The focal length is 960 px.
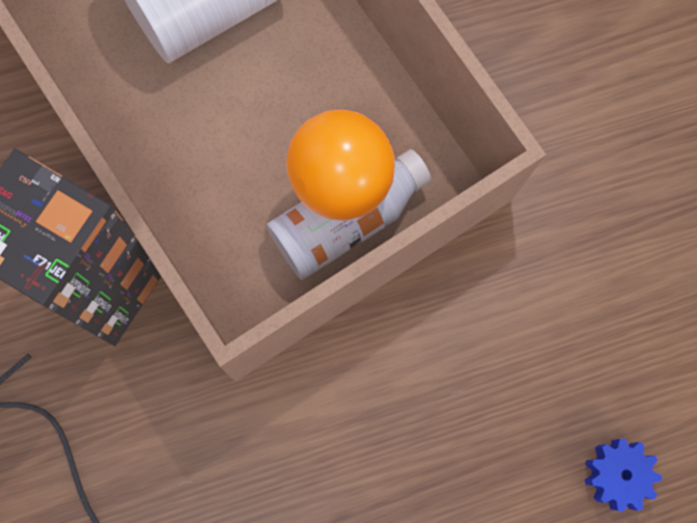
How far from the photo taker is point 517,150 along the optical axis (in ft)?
2.181

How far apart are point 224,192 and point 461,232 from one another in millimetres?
189

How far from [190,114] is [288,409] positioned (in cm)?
24.6

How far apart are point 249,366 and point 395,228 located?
0.523 ft

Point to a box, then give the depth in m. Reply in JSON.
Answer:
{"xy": [57, 247], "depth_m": 0.543}

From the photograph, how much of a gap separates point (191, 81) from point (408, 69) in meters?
0.175

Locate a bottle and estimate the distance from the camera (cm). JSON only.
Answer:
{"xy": [335, 238], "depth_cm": 70.5}

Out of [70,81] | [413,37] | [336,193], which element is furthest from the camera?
[70,81]

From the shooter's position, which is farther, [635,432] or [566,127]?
[566,127]

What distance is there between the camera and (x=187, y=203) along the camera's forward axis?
75.3 cm

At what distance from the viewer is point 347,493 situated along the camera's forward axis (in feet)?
2.345

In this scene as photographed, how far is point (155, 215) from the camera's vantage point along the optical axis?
75.0 centimetres

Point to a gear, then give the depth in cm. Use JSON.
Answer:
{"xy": [632, 478], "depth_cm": 70.3}

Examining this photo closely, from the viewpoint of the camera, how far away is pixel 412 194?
76.0cm

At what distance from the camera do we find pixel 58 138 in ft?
2.503

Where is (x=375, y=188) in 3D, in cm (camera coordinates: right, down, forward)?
(1.9, -5.0, 64.9)

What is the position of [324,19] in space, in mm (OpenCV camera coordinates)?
(-20, -199, 788)

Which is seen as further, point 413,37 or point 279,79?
point 279,79

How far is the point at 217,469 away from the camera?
715 mm

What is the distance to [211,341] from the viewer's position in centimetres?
61.4
